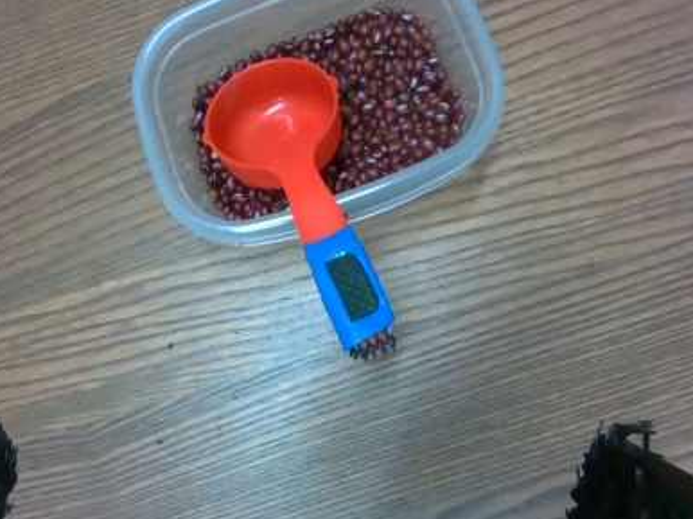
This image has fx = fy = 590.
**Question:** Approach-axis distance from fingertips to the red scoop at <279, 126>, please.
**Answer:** 22.6 cm

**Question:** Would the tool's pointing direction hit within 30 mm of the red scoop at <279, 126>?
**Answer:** Yes

